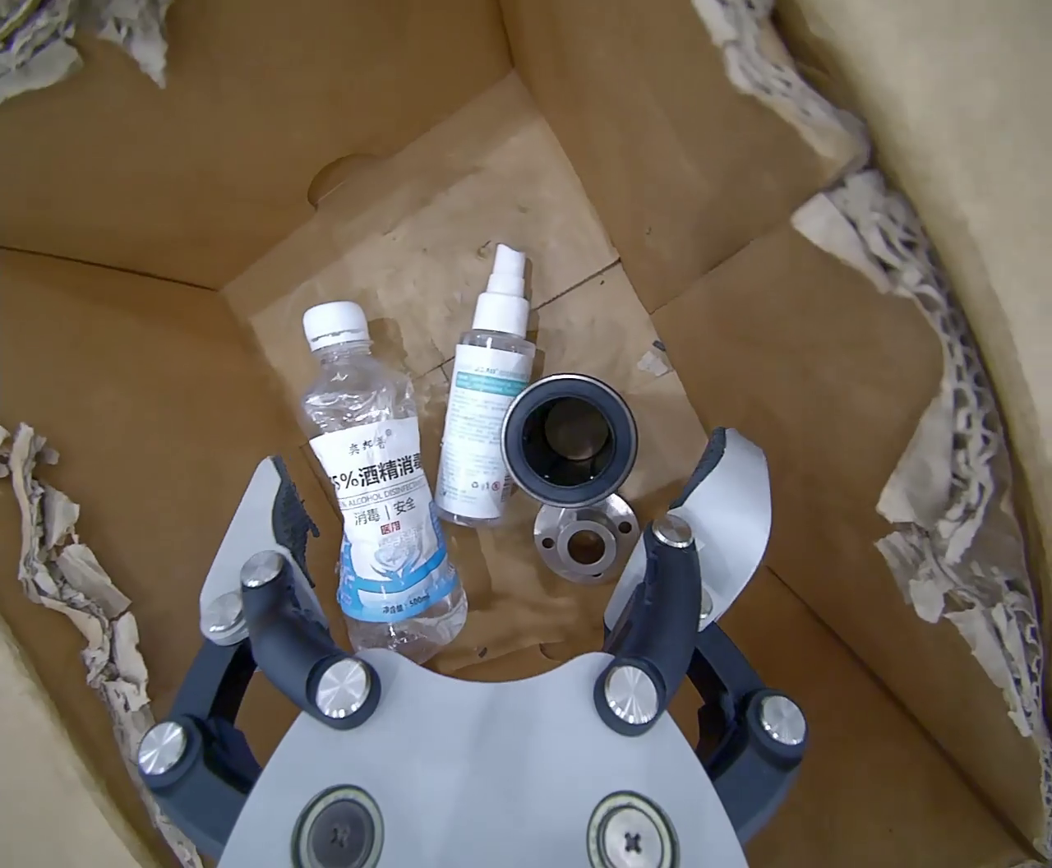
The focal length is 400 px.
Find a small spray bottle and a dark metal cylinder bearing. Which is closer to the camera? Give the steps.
Small spray bottle: at (495, 353), depth ≈ 19.5 cm
Dark metal cylinder bearing: at (568, 444), depth ≈ 21.7 cm
Compare the depths: 19.5 < 21.7
Closer: small spray bottle
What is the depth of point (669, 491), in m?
0.218
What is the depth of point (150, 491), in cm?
16.7
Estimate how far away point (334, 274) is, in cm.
24.0
